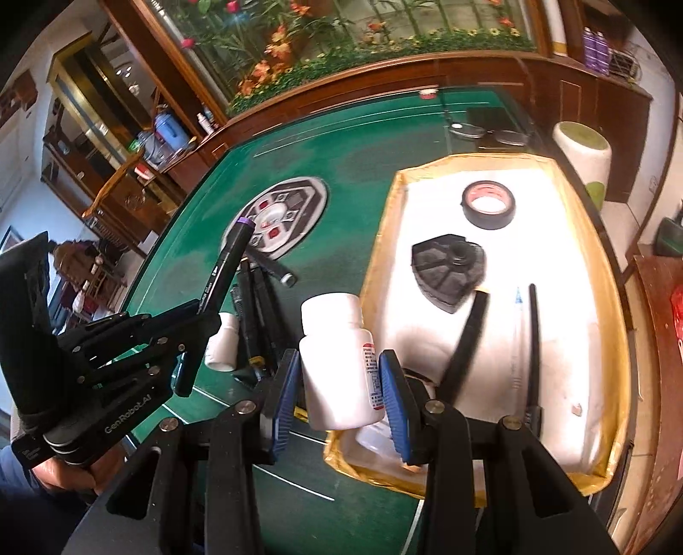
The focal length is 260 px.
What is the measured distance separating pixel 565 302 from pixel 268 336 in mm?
271

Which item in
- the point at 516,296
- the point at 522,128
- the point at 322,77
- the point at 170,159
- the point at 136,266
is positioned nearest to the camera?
the point at 516,296

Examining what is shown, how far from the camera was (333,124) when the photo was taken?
0.51 metres

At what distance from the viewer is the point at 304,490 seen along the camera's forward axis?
166mm

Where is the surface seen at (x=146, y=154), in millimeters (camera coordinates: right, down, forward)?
(-1425, -982, 1356)

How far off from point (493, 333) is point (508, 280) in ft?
0.17

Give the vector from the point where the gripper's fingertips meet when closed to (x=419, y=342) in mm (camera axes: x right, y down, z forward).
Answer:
(62, 7, 70)

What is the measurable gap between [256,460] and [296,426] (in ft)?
0.50

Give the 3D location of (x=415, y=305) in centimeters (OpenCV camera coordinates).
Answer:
(6.5, 1.5, 21.8)

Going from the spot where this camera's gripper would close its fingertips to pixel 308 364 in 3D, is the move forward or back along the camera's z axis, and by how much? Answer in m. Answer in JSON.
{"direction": "back", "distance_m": 0.019}

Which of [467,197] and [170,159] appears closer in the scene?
[467,197]

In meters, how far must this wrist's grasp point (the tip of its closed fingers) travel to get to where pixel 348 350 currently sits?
0.02

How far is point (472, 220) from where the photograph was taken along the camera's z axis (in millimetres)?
231

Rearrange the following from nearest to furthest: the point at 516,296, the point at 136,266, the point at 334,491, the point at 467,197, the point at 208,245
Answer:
the point at 334,491 → the point at 516,296 → the point at 467,197 → the point at 208,245 → the point at 136,266

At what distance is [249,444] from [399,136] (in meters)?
0.46

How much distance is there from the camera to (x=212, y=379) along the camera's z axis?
26.2 cm

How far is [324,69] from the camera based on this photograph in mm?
972

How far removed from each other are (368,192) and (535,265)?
0.22 metres

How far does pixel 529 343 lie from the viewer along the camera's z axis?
15.8cm

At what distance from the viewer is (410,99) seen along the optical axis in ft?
1.52

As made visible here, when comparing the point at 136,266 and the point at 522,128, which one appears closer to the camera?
the point at 522,128

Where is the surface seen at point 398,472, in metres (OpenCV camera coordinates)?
(0.038, 0.121, 0.138)

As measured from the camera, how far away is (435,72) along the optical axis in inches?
32.27

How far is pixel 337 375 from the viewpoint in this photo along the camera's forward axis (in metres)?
0.10

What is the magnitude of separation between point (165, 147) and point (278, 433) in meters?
2.12

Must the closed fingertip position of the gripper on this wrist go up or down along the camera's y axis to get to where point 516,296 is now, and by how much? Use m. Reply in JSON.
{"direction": "up", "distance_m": 0.029}

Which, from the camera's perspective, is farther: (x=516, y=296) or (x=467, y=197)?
(x=467, y=197)
